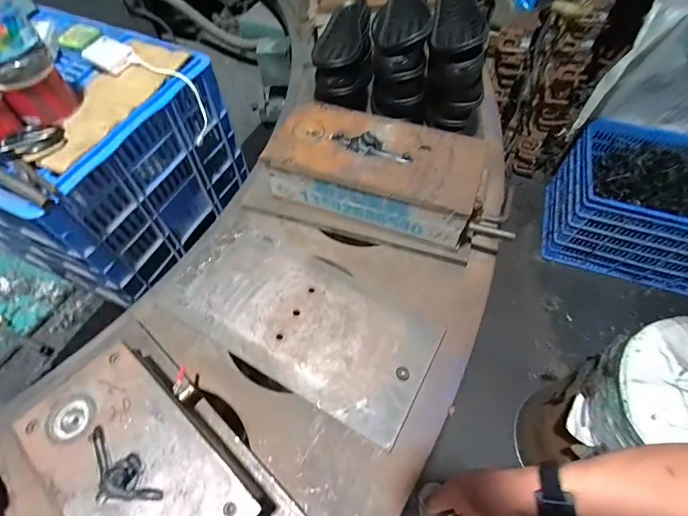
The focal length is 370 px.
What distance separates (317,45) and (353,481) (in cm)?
83.0

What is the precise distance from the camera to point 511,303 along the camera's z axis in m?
1.354

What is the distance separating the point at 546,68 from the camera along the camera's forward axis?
1263mm

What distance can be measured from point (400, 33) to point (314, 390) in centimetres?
69.1

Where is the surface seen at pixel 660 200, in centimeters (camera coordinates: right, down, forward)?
(94.1, -17.1, 109.3)

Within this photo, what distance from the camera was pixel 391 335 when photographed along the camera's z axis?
0.606m

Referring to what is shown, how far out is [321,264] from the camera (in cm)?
67.7

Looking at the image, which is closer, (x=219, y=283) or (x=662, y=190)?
(x=219, y=283)

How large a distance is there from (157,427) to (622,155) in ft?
4.641

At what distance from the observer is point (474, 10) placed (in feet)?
2.438

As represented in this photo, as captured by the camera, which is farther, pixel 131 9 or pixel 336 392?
pixel 131 9

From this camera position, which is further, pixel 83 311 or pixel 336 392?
pixel 83 311

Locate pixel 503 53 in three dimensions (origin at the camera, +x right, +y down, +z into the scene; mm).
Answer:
(553, -712, 1276)

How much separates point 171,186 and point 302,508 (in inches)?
24.90

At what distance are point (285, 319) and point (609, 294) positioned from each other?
1.185 metres

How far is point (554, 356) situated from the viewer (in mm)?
1251

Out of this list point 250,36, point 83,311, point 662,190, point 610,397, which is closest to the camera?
point 610,397

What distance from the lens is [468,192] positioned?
2.062 ft

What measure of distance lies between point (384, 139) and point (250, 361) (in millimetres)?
461

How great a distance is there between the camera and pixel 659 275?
113.9 centimetres

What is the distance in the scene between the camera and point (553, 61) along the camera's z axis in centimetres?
122.7

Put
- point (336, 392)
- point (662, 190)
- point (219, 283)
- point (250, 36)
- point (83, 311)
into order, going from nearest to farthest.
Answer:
point (336, 392) < point (219, 283) < point (83, 311) < point (662, 190) < point (250, 36)

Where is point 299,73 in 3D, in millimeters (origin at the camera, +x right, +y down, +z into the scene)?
(-122, -505, 1002)
